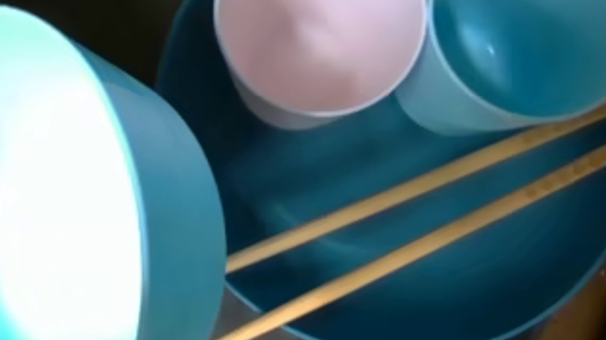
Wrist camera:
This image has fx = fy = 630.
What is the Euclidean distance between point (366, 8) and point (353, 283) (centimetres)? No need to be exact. 11
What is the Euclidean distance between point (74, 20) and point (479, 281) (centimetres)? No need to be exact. 23
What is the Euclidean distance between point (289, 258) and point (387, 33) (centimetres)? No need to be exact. 11
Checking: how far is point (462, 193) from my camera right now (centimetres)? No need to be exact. 31
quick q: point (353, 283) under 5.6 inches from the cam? no
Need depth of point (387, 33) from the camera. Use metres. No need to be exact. 0.25
